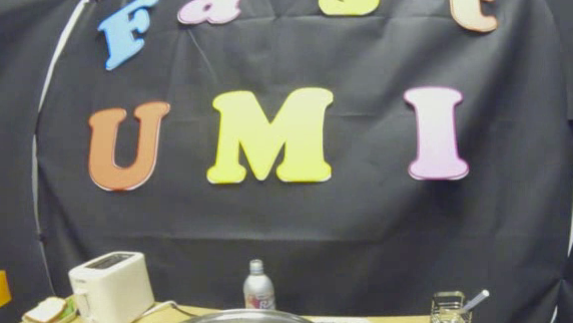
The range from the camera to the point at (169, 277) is 90.4 centimeters.
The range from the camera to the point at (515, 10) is 81.3 centimeters.
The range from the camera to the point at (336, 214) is 85.2 centimeters.
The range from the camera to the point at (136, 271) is 74.9 centimeters.
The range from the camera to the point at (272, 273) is 85.7 centimeters.
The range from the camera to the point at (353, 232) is 82.9 centimeters.
